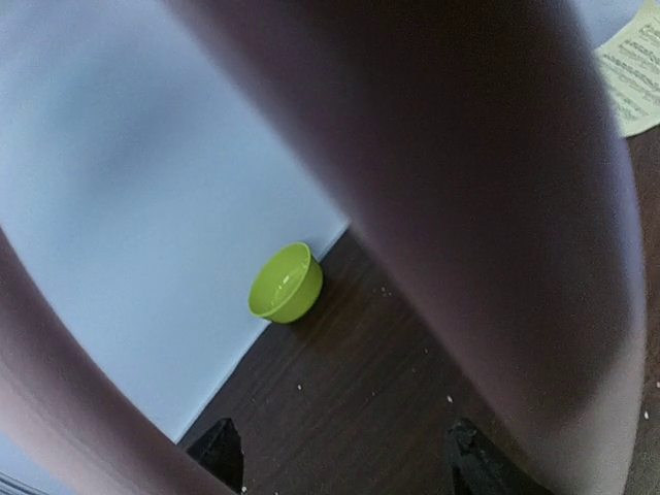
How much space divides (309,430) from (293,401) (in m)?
0.048

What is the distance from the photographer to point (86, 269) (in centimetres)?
37.5

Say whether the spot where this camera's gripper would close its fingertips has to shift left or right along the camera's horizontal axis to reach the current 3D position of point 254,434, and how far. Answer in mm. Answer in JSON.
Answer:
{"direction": "left", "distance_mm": 101}

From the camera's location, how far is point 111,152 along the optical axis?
35.9 cm

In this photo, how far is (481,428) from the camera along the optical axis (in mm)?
220

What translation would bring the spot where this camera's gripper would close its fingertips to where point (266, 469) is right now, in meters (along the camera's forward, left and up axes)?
(0.228, 0.079, -0.175)

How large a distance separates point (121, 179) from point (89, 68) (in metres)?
0.156

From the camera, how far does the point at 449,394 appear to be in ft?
0.834

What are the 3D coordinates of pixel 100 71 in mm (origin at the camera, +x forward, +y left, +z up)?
(322, 300, 234)

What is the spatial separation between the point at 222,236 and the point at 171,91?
0.208 metres

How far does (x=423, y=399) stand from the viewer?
267mm

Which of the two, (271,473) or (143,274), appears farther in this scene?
(143,274)

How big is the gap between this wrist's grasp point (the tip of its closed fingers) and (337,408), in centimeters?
24.3

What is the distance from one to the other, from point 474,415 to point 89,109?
0.523 metres

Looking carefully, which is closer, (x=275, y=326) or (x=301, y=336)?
(x=301, y=336)

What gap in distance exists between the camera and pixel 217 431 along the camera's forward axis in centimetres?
8.2

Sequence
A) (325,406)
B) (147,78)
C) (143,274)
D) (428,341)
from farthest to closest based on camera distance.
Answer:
1. (143,274)
2. (147,78)
3. (325,406)
4. (428,341)

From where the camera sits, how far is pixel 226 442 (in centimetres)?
8.4

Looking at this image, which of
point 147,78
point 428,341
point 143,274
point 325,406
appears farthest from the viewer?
point 143,274

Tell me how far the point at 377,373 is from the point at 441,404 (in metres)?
0.077

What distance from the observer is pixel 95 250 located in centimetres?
37.7

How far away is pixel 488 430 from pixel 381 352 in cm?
13.5

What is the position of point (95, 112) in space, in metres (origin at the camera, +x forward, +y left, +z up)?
(0.334, 0.304, 0.181)

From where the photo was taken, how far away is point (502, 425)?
0.211 meters

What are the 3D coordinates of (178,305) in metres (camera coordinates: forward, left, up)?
(0.449, 0.225, -0.067)

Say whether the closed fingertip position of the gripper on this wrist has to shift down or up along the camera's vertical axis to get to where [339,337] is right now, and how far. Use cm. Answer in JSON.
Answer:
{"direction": "down", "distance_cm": 3.5}

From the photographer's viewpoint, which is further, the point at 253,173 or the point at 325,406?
the point at 253,173
